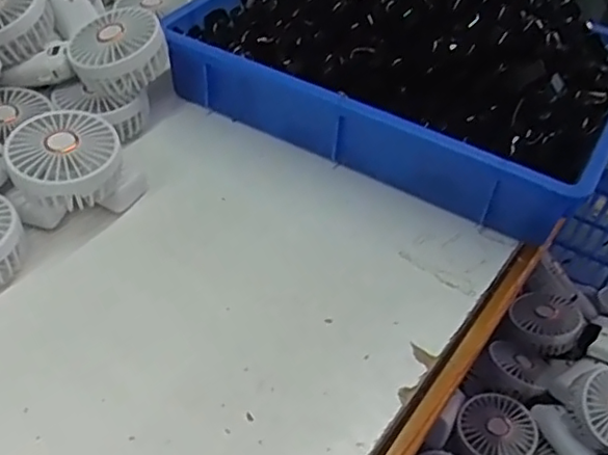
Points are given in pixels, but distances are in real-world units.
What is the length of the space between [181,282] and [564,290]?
58.8 cm

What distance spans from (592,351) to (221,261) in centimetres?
53.3

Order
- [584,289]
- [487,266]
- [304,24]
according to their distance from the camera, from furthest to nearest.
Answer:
[584,289] → [304,24] → [487,266]

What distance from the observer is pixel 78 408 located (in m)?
0.439

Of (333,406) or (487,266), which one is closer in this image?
(333,406)

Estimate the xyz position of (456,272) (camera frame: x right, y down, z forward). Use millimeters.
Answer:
(126, 37, 543)

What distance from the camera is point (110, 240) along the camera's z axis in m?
0.557

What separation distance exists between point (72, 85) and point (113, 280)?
0.212 m

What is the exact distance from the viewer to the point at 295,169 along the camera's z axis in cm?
61.5

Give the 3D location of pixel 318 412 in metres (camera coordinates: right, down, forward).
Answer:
(0.010, 0.128, 0.451)

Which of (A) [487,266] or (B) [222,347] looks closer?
(B) [222,347]

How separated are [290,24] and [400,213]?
0.741 feet

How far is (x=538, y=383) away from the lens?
2.648 feet

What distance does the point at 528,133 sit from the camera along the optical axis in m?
0.569

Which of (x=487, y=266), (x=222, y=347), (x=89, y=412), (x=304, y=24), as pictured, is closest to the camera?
(x=89, y=412)

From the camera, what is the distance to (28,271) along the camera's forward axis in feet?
1.695

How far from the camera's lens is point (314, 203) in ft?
1.934

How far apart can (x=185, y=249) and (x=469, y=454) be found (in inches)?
16.34

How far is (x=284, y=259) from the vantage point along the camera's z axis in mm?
557

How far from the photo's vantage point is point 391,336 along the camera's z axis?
19.69 inches

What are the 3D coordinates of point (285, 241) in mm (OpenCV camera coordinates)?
(-16, 12, 570)

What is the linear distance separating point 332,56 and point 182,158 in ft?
0.648

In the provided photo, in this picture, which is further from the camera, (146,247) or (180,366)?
(146,247)
